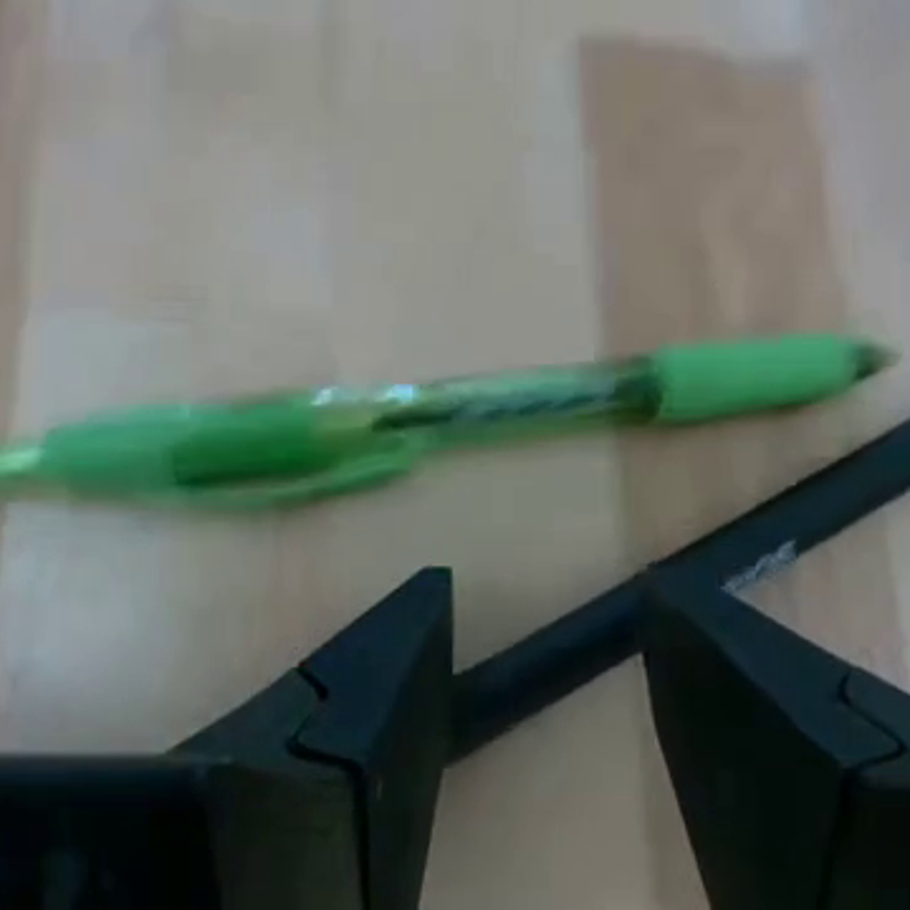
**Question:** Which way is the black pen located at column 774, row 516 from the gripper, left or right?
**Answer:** It's right for the black pen located at column 774, row 516.

